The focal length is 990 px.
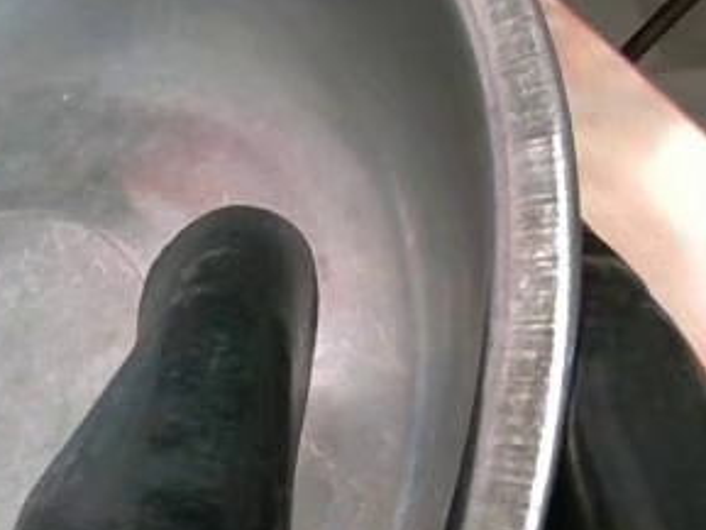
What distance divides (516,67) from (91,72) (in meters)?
0.10

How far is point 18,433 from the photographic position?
13.2cm

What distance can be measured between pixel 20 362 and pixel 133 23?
0.06m

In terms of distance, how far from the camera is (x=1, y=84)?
0.17 meters

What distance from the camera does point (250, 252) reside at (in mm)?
85

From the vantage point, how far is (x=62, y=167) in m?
0.16

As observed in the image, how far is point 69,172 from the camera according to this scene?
0.530ft

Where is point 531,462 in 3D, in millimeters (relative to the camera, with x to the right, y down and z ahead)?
(11, 13, 61)

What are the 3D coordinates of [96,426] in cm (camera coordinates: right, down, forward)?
(-1.7, 1.1, 6.5)

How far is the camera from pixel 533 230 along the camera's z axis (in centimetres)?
7.3

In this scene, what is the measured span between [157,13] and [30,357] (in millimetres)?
56

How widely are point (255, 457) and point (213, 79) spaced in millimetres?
97

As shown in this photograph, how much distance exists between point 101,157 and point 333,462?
0.253ft

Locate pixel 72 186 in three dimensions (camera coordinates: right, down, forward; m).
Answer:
(-0.045, -0.012, 0.160)

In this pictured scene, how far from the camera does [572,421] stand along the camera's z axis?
0.06 metres

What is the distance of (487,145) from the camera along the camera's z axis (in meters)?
0.08

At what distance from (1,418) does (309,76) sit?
6.3 centimetres

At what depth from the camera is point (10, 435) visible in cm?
13.2
